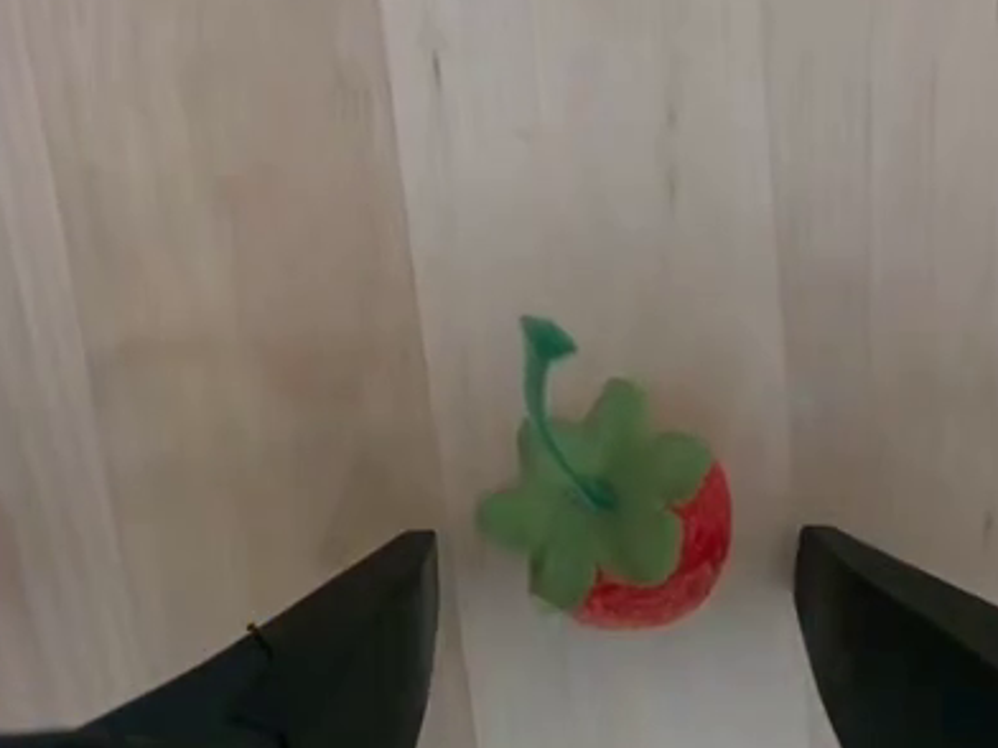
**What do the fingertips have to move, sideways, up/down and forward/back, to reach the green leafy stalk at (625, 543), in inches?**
right by 0.1 inches, up by 0.0 inches, forward by 0.1 inches

